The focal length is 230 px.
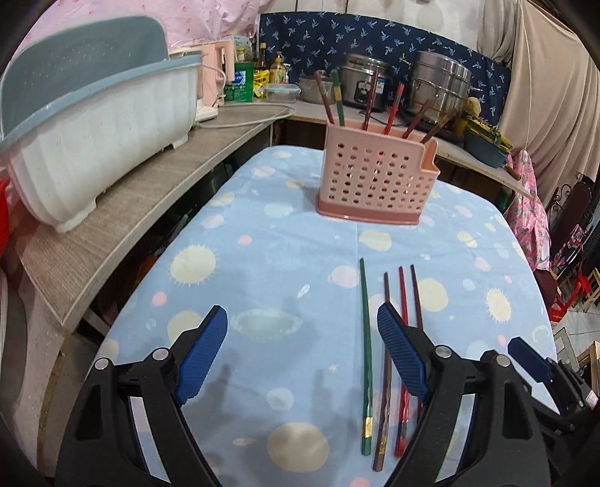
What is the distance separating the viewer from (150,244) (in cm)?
52.3

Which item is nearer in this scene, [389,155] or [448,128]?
[389,155]

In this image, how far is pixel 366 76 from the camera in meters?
0.77

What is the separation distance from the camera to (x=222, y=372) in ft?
0.61

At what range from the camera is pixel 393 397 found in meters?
0.18

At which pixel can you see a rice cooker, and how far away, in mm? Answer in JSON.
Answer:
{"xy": [363, 86], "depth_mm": 794}

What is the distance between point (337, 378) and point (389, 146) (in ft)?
0.93

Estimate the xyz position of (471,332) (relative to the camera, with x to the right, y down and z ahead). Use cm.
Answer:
(22.3, 11.7, 22.3)

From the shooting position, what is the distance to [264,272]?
276 millimetres

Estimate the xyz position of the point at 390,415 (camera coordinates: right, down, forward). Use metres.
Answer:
(0.085, 0.164, 0.162)

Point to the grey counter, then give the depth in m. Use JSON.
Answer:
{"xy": [131, 209], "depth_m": 0.245}

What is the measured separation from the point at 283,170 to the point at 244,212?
0.512 feet

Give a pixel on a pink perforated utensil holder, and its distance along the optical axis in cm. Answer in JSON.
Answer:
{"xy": [375, 175], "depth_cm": 30.7}

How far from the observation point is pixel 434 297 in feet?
0.86

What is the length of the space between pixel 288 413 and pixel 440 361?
162 mm

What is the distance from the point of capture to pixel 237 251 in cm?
29.5

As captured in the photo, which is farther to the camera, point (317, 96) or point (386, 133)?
point (317, 96)

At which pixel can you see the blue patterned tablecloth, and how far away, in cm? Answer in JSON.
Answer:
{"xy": [262, 270], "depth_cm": 27.8}

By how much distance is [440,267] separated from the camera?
0.30m

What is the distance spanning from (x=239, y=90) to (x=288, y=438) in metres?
0.92

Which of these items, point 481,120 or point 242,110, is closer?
point 242,110
